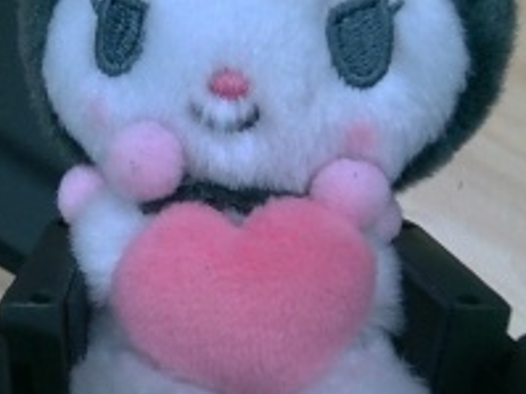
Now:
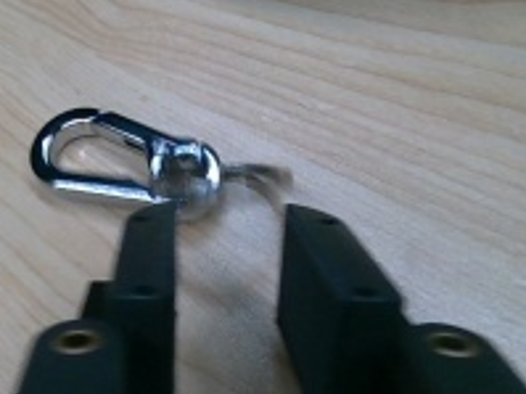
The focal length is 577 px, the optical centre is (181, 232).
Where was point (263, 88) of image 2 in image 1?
hidden
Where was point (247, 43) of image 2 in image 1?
hidden
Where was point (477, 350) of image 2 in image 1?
on the gripper
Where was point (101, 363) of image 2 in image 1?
on the gripper
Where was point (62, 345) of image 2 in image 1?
on the gripper
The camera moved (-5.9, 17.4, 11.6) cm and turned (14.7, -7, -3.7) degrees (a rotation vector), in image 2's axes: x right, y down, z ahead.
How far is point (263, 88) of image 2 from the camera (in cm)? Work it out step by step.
Match in image 1: hidden, so can't triangulate
Depth by eye ≈ 14.4 cm
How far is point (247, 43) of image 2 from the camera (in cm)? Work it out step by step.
Match in image 1: hidden, so can't triangulate
Depth by eye ≈ 15.2 cm
